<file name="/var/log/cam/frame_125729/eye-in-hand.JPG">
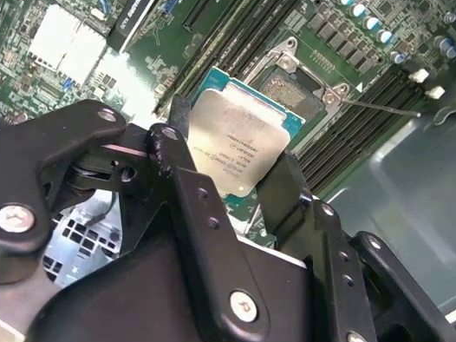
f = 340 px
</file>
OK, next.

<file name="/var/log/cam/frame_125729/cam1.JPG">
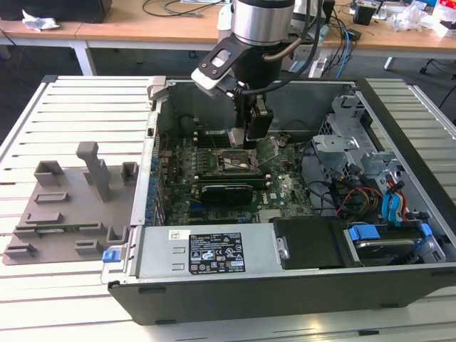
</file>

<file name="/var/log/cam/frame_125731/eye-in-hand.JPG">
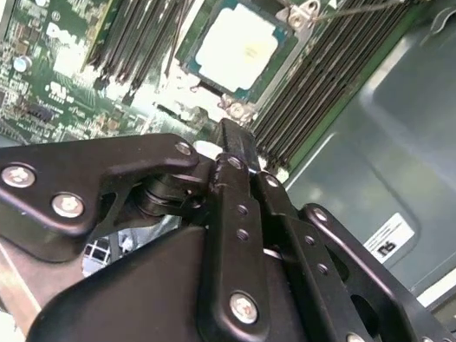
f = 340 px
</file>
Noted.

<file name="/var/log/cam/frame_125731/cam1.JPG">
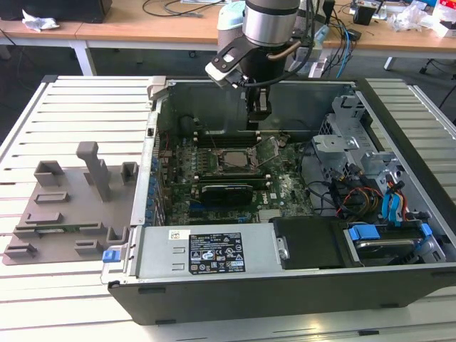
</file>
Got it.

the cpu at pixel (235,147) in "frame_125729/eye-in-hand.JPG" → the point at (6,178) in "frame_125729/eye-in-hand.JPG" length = 93 mm
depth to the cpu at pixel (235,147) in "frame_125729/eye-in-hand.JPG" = 144 mm
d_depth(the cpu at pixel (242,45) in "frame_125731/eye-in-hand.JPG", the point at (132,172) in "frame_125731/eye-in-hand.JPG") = 128 mm
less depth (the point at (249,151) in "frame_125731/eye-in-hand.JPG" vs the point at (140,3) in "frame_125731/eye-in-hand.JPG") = the point at (249,151) in "frame_125731/eye-in-hand.JPG"
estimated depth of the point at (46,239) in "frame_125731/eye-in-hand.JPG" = 63 mm
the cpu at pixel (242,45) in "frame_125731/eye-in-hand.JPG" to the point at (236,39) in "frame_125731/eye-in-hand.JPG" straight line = 6 mm
